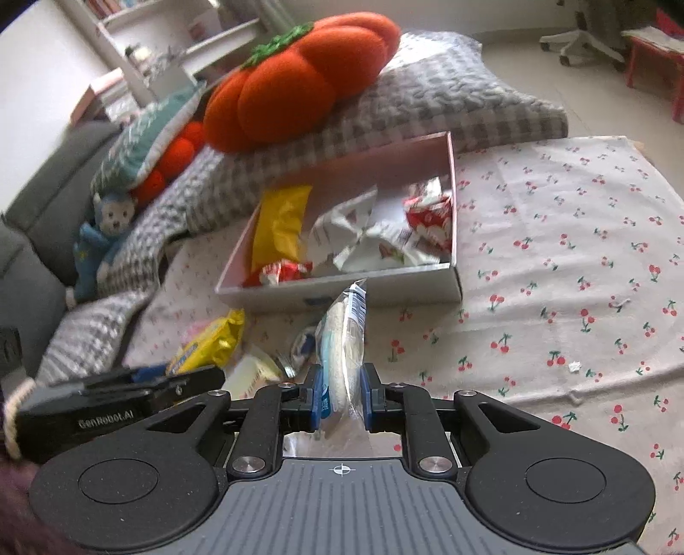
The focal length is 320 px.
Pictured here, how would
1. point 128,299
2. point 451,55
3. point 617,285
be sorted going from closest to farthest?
point 617,285 < point 451,55 < point 128,299

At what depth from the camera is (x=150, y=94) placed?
1.13 m

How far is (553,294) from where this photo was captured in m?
0.21

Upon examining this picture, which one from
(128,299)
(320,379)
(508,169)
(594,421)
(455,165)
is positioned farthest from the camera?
(128,299)

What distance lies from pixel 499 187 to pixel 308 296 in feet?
0.75

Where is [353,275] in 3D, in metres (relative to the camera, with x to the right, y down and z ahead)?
(0.008, -0.015, 0.252)

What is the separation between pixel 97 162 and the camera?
0.80m

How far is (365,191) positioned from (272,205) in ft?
0.38

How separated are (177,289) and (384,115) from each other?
423 mm

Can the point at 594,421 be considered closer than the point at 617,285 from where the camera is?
Yes

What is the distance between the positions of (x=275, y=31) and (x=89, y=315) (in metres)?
1.94

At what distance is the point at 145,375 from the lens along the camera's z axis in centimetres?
22.6

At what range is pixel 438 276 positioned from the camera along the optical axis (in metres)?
0.23

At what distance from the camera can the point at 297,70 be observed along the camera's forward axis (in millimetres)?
339

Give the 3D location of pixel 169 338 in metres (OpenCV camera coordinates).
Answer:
(-0.256, 0.065, 0.421)

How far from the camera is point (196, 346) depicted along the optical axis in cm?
21.6

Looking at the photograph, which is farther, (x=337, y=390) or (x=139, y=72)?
(x=139, y=72)

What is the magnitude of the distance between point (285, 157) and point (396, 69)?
25.9cm

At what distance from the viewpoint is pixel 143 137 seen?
1.941ft

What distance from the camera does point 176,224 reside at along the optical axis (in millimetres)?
578

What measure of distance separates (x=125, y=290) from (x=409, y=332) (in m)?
0.61

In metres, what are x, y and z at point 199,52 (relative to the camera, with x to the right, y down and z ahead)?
(-0.677, -1.140, 1.064)

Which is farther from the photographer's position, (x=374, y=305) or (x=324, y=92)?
(x=324, y=92)
